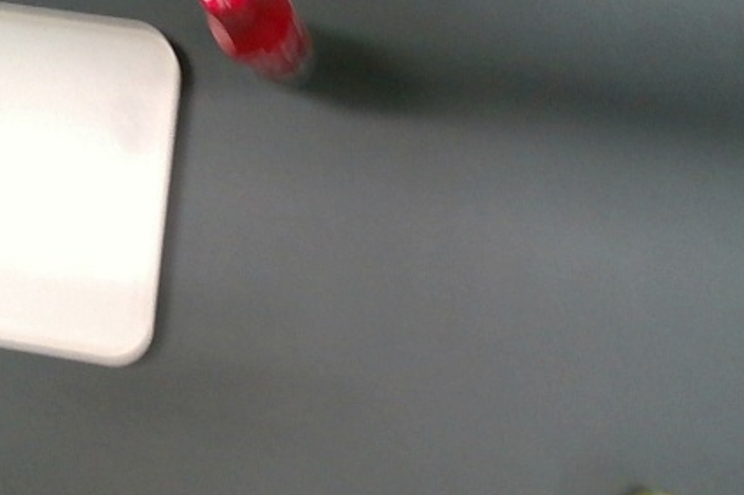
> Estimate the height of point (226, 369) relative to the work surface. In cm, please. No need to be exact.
0 cm
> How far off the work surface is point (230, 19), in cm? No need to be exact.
17 cm
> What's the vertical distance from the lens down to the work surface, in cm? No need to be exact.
53 cm
